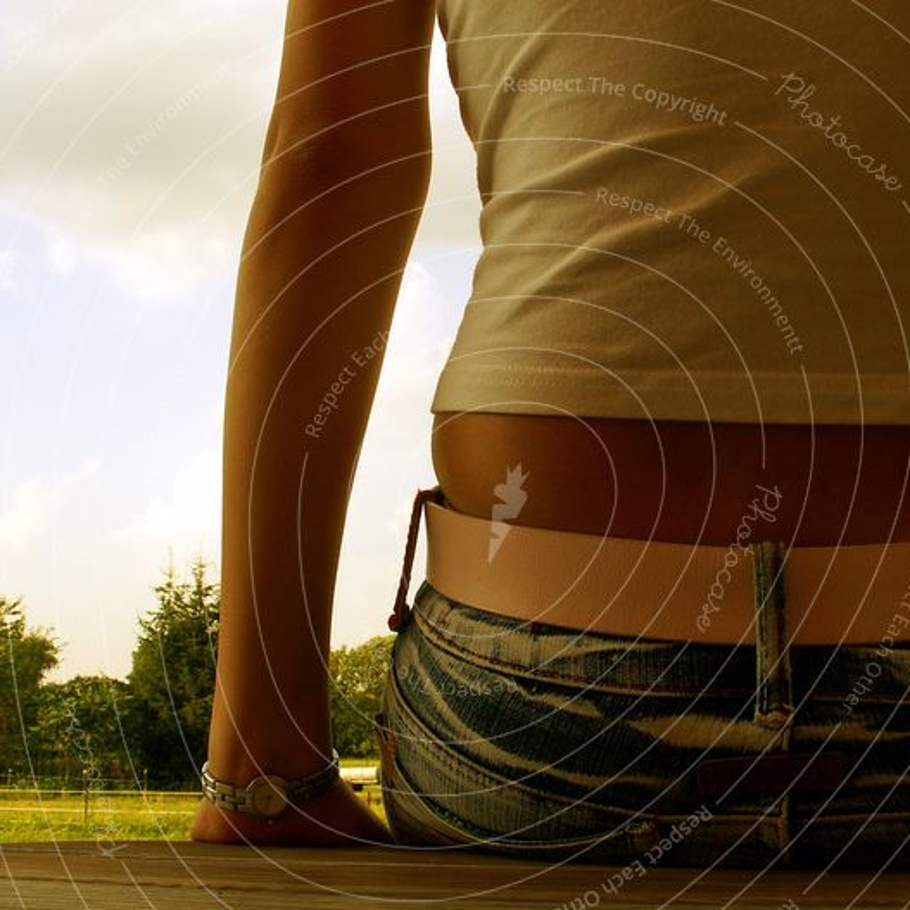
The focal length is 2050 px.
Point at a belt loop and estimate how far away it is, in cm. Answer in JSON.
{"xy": [770, 639], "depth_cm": 75.3}
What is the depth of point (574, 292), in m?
0.823
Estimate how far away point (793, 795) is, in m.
0.758
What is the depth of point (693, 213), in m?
0.798
